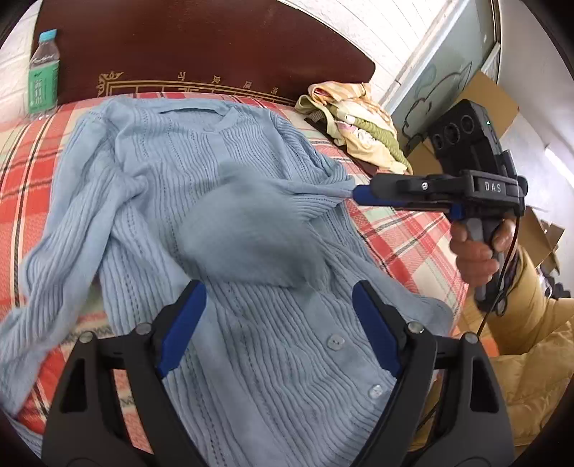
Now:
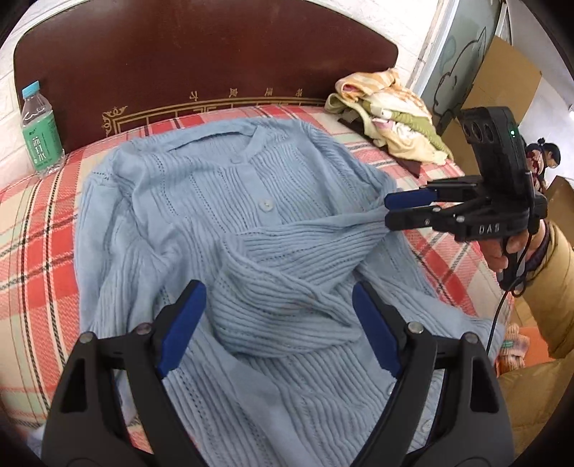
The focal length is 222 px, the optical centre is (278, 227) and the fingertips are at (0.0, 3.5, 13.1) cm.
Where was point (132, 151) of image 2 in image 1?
[124, 103]
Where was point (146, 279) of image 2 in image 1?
[116, 189]
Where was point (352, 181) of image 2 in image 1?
[306, 164]
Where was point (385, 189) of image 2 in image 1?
[336, 174]
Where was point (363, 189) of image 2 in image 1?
[315, 171]
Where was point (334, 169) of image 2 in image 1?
[292, 152]
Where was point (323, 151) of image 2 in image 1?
[285, 137]
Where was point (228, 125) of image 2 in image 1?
[207, 103]
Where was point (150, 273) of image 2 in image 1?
[121, 186]
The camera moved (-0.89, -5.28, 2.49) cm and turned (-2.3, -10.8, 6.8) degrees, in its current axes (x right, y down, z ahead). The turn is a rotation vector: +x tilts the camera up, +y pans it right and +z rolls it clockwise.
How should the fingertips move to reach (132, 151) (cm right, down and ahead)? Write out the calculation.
Same point in image 1: (124, 103)
Lens distortion: too large to triangulate
Depth: about 18.3 cm
Right of the camera: about -15.2 cm
Down from the camera: about -8.0 cm
From the fingertips = (right, down, depth) - fingertips = (-15.2, -8.0, 18.3) - (0.0, 3.5, 13.1) = (-15.2, -11.5, 5.2) cm
Between the fingers? no
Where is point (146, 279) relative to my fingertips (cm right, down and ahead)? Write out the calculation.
Same point in image 1: (116, 189)
Lens distortion: too large to triangulate
Depth: about 12.2 cm
Right of the camera: about -8.6 cm
Down from the camera: about 3.3 cm
From the fingertips = (right, down, depth) - fingertips = (-8.6, 3.3, 12.2) - (0.0, 3.5, 13.1) = (-8.6, -0.2, -0.9) cm
Between the fingers? no
